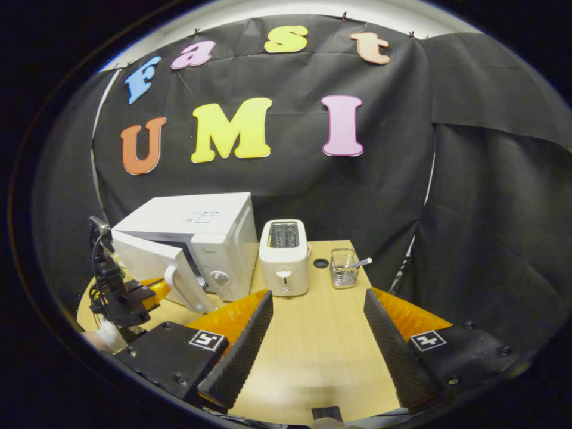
<question>What distance is there between the white toaster at <285, 256> and the microwave at <197, 223>?</question>
<answer>About 244 mm</answer>
<question>What distance is there between point <349, 159> and point <354, 159>?</question>
<answer>About 24 mm</answer>
<question>What distance is there between point <302, 363> and point <332, 155>?</question>
<answer>About 807 mm</answer>
